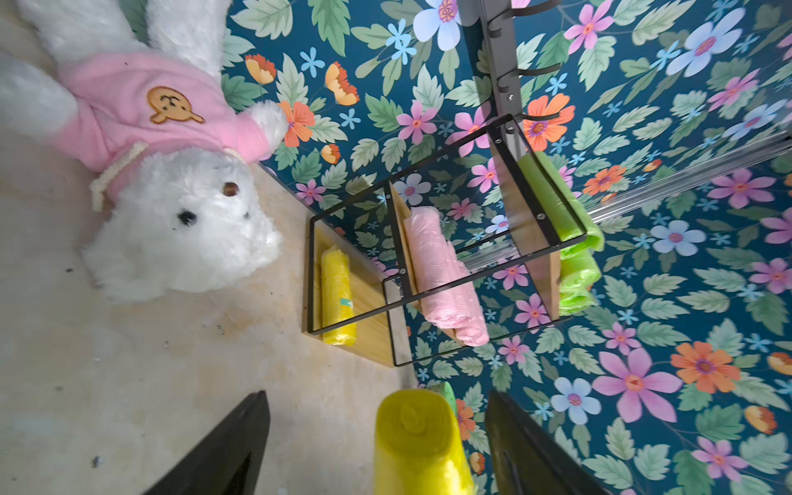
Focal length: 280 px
If a radar at the camera scanned the scene, which of the white plush bunny or the yellow roll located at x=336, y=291 would give the shorter echo delay?
Answer: the white plush bunny
If the white plush bunny were nudged away from the picture's centre line, which way would it travel, left or right?
Answer: left
If a cover slid in from the right edge of the image, would the yellow roll be hidden before or after the white plush bunny?
Answer: before
Compared with the yellow roll, does the white plush bunny need the focus ring turned more toward infinity?
Answer: no
If the gripper's lateral error is its position minus the yellow roll's, with rightward positive in the camera view, is that error positive or negative?
Answer: positive
